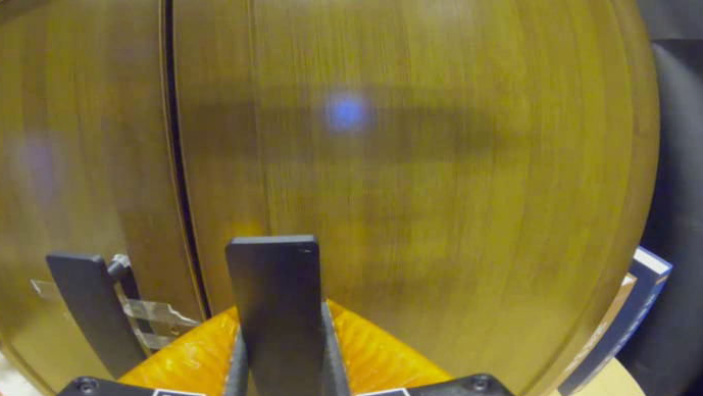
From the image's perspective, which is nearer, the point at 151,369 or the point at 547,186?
the point at 151,369

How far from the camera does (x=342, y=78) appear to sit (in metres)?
0.112

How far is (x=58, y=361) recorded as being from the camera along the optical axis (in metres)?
0.144

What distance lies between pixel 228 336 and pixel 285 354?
0.94 inches

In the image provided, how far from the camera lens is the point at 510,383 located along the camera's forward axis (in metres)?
0.198

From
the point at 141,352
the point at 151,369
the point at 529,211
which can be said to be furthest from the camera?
the point at 529,211

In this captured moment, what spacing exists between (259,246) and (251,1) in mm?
101

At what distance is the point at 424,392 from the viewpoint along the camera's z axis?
7.1cm

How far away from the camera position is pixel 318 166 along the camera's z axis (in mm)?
121

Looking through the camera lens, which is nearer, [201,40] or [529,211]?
[201,40]

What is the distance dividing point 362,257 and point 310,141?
0.059 m

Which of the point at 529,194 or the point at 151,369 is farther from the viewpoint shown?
the point at 529,194

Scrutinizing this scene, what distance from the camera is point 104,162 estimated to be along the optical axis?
4.12 inches

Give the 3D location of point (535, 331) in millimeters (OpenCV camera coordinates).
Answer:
(128, 100, 177)

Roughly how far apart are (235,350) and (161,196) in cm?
7.3

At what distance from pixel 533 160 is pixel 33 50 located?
0.802 feet

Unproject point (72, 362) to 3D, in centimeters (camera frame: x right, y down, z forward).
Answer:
(-19.3, 14.8, 14.5)

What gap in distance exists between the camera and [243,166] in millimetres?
116

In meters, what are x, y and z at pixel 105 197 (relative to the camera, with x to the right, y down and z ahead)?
(-0.103, 0.001, 0.110)

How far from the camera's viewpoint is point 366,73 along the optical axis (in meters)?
0.113

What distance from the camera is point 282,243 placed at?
0.101m

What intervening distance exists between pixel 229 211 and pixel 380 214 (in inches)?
2.37

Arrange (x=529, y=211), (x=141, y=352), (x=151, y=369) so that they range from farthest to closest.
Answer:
(x=529, y=211) → (x=141, y=352) → (x=151, y=369)
